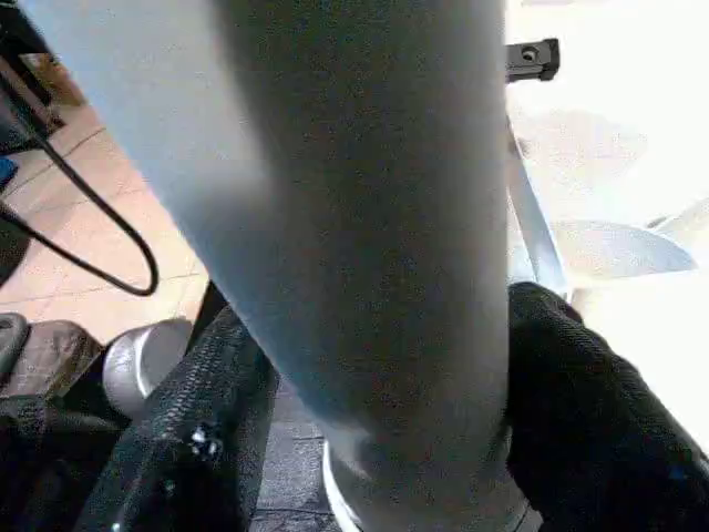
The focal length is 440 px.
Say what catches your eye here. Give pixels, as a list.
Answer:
- tube [355,223]

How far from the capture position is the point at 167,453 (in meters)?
0.06

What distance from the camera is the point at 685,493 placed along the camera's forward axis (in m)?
0.06
